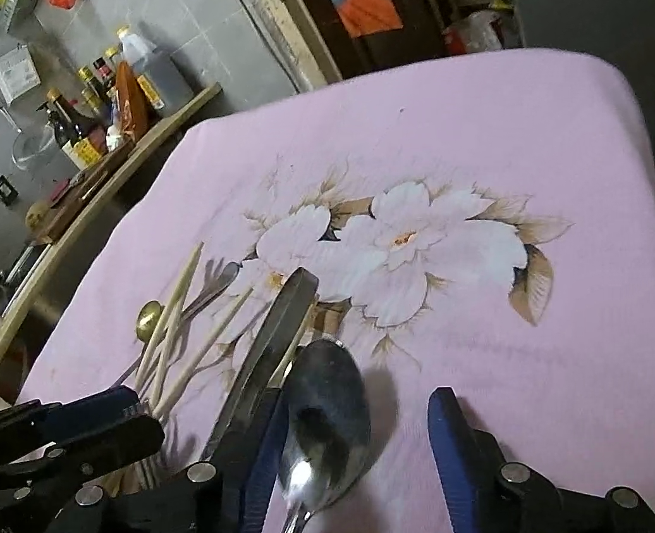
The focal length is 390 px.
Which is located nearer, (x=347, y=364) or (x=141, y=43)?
(x=347, y=364)

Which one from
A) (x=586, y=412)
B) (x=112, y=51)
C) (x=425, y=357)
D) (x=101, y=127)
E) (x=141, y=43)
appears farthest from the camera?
(x=101, y=127)

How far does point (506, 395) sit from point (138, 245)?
336 millimetres

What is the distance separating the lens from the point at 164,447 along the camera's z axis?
0.157 metres

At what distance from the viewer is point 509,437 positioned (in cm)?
9.8

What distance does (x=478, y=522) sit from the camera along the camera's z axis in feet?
0.195

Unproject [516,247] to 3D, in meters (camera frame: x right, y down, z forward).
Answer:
(0.076, -0.009, 0.144)

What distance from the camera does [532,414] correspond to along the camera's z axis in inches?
3.91

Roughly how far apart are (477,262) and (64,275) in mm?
797

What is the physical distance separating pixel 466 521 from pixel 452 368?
64 millimetres

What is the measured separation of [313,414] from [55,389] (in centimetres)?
27.5

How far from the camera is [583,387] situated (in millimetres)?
97

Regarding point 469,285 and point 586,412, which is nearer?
point 586,412

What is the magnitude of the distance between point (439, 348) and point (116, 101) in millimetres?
934

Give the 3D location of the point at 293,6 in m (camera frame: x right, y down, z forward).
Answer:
(-0.071, -0.483, 0.601)

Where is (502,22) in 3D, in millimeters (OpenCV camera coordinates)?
(638, -946, 1155)

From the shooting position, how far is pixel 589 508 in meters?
0.057

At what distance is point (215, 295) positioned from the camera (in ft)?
0.735

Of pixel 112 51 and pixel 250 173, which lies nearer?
pixel 250 173

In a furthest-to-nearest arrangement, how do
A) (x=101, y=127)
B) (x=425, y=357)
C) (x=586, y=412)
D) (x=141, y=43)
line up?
(x=101, y=127) → (x=141, y=43) → (x=425, y=357) → (x=586, y=412)

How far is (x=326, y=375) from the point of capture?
4.65 inches

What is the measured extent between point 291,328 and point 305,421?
0.047m

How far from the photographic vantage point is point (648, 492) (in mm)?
67
